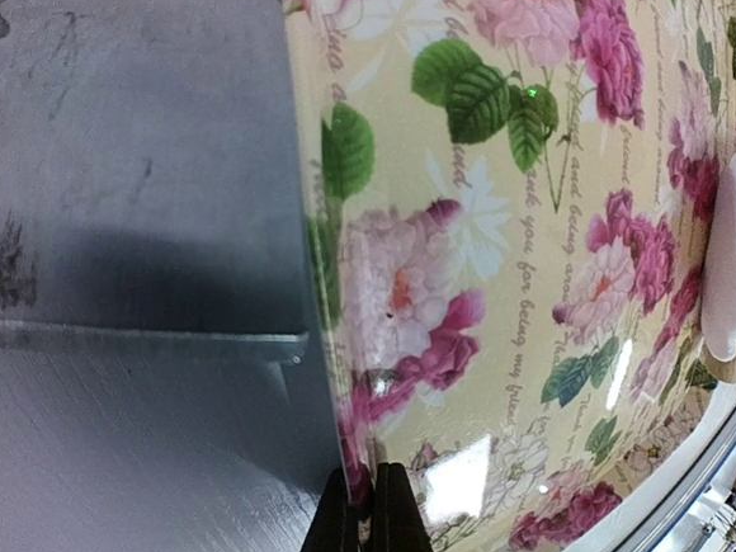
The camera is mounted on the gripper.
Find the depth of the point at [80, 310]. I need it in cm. 6.0 centimeters
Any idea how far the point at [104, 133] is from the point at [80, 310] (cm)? 2.9 centimeters
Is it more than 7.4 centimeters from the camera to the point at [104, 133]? No
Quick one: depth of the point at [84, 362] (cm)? 6.3 centimeters
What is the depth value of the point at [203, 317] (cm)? 7.0 centimeters
